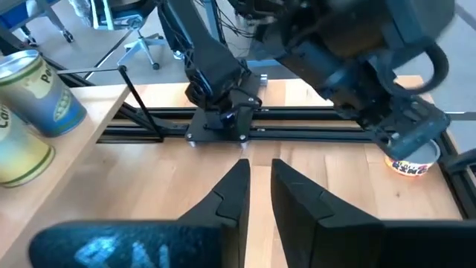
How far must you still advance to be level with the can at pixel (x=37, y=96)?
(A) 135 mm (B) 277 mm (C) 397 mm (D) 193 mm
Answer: D
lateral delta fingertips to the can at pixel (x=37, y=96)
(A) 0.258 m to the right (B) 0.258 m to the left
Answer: B
